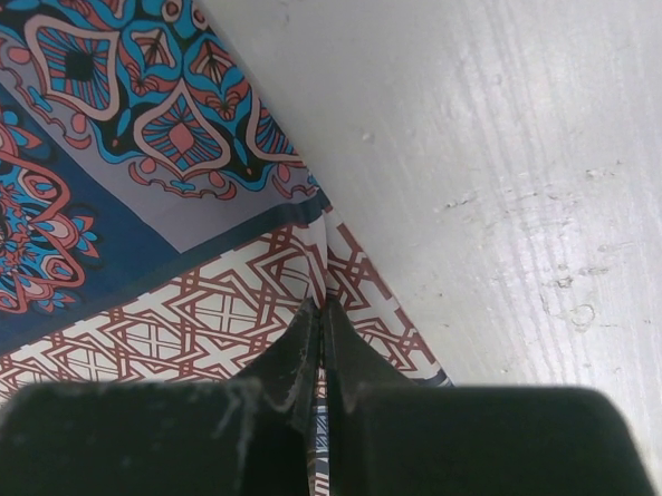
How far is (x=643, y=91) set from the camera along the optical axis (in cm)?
9.8

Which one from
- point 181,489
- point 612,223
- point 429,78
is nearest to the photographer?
point 181,489

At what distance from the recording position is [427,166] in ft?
0.373

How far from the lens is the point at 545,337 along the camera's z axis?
0.152 metres

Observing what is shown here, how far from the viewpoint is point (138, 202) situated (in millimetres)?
126

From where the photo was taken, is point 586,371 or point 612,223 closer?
point 612,223

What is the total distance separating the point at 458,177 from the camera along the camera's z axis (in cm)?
11.5

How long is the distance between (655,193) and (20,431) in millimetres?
138

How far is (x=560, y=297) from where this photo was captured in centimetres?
13.9

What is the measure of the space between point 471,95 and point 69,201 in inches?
4.52

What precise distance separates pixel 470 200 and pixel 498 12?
0.046m

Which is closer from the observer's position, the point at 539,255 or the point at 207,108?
the point at 207,108

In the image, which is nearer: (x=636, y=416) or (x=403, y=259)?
(x=403, y=259)

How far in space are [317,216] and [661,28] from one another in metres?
0.088

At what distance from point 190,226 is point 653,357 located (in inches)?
6.55

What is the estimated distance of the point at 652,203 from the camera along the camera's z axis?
0.115 meters

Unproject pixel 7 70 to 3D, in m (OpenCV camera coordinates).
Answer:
(-0.078, -0.043, 0.104)

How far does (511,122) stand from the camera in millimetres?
104

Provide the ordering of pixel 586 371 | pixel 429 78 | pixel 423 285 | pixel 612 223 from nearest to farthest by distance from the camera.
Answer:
1. pixel 429 78
2. pixel 612 223
3. pixel 423 285
4. pixel 586 371

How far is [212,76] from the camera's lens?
103 mm

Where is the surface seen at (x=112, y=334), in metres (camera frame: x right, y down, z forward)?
(-0.084, 0.034, 0.165)

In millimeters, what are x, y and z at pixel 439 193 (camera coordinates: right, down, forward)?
(29, -15, 118)

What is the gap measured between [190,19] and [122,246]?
74 mm
